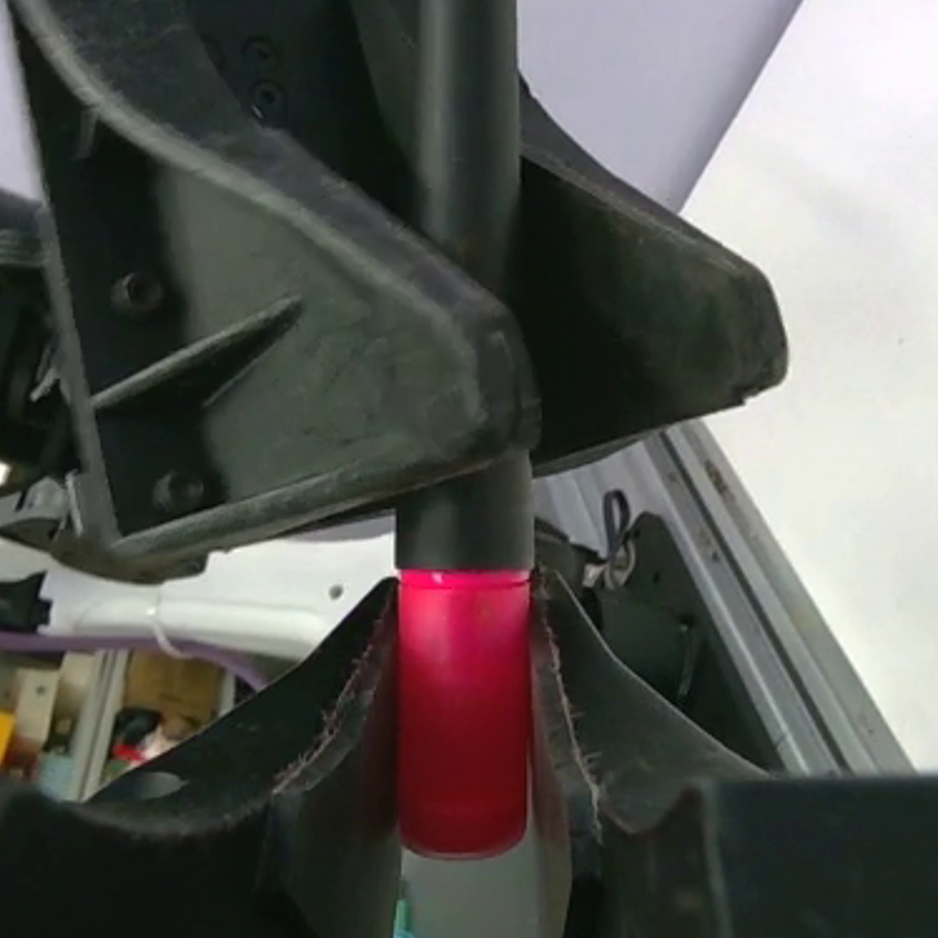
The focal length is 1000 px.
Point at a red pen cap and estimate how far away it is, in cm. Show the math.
Position in the image: (457, 713)
Edges: (465, 570), (465, 856)
Size in pixels = 856 - 570 = 286 px
Real size ≈ 3.3 cm
Depth = focal length * real size / size in pixels = 1000 * 3.3 / 286 = 11.5 cm
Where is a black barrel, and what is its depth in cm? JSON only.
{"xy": [457, 109], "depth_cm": 11.3}
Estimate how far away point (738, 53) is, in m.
0.62
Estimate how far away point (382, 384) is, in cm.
9.9
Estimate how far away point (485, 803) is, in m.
0.11
